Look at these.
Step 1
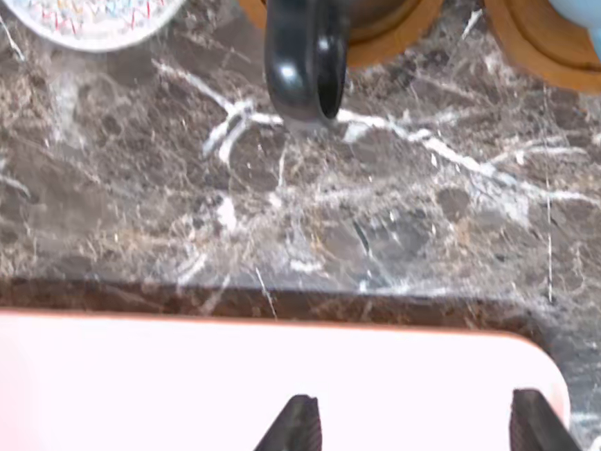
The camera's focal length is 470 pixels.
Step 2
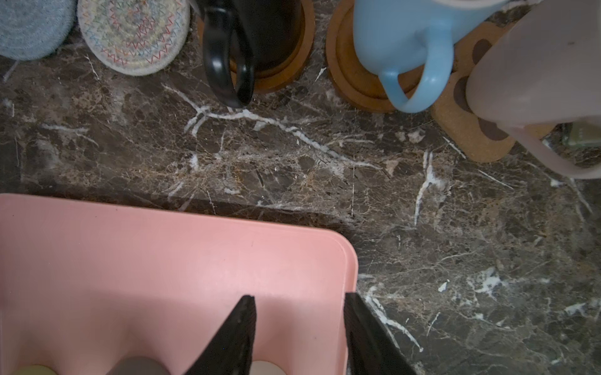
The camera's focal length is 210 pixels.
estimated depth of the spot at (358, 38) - 0.16 metres
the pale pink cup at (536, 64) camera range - 0.13 metres
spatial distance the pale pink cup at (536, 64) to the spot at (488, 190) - 0.12 metres
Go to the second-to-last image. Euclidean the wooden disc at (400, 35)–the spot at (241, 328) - 0.15 metres
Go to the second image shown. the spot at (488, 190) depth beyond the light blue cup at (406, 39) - 0.09 metres
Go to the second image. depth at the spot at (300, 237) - 0.21 metres
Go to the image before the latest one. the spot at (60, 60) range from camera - 0.26 metres
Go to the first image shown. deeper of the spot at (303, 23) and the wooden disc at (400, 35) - the wooden disc at (400, 35)
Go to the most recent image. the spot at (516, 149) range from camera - 0.21 metres
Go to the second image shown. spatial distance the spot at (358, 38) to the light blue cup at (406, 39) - 0.05 metres
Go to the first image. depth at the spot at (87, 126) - 0.26 metres
